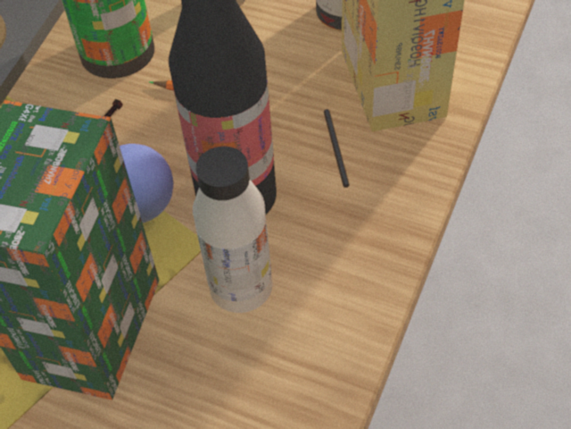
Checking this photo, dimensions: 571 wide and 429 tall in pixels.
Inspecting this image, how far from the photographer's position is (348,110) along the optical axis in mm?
699

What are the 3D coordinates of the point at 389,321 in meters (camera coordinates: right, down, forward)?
(0.069, 0.071, 0.584)

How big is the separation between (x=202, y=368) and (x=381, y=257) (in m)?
0.146

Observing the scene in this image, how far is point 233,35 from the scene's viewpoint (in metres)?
0.510

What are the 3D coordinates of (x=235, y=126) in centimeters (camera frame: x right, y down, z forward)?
(-3.1, -5.5, 55.2)

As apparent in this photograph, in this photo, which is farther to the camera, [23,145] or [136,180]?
[136,180]

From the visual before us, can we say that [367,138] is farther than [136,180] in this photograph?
Yes

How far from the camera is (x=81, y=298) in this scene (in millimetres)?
479

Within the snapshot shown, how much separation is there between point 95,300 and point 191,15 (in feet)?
0.559

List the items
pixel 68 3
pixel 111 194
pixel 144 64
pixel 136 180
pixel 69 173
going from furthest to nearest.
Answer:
pixel 144 64 → pixel 68 3 → pixel 136 180 → pixel 111 194 → pixel 69 173

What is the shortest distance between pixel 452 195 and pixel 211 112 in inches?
8.04

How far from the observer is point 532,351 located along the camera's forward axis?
1.229 meters

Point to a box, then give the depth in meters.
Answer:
[69, 250], 0.452 meters

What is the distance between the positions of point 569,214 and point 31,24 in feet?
2.998

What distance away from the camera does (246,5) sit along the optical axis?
778 mm

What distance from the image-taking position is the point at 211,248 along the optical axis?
536 mm

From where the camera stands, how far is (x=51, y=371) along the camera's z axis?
0.543 metres

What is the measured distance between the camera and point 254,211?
52.2cm
